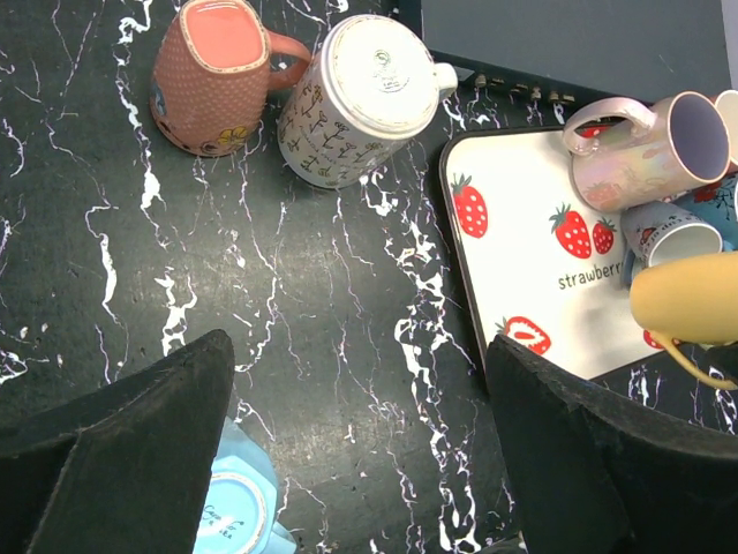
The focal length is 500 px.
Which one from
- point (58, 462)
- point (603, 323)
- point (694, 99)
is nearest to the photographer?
point (58, 462)

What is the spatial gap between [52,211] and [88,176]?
35 mm

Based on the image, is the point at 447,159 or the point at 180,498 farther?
the point at 447,159

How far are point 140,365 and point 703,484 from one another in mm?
357

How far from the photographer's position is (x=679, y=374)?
57.6 cm

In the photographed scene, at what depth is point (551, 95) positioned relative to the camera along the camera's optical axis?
51.8 cm

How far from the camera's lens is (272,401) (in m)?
0.38

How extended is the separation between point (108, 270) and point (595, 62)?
50.2cm

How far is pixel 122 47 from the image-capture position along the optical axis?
371 mm

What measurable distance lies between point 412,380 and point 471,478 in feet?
0.35

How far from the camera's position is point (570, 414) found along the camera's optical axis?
8.8 centimetres

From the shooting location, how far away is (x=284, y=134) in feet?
1.29

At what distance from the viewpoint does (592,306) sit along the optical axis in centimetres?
52.8

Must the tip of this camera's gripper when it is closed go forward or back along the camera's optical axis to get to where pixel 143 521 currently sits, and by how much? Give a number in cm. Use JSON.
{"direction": "back", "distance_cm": 6.0}

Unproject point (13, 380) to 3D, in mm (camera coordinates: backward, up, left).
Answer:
(-316, -67, 230)

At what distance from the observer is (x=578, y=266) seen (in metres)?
0.53

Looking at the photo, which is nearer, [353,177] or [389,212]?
[353,177]

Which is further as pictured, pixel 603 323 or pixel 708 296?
pixel 603 323

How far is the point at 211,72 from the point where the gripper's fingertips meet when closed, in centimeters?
21.9

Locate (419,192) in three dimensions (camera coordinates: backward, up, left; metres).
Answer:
(-0.461, 0.078, -0.046)

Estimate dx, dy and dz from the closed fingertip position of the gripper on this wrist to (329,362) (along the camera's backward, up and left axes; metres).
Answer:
(-0.256, -0.051, 0.029)

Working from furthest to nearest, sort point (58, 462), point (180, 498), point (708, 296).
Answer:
point (708, 296) > point (180, 498) > point (58, 462)

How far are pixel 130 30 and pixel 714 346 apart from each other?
52.5 cm

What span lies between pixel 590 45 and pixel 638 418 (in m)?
0.54

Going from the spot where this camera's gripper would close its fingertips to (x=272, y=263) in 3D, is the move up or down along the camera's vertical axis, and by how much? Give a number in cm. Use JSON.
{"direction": "up", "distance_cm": 3.0}

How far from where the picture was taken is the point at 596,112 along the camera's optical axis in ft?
1.50

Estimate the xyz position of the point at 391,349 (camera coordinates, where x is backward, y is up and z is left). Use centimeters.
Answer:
(-43.0, -6.2, -1.9)
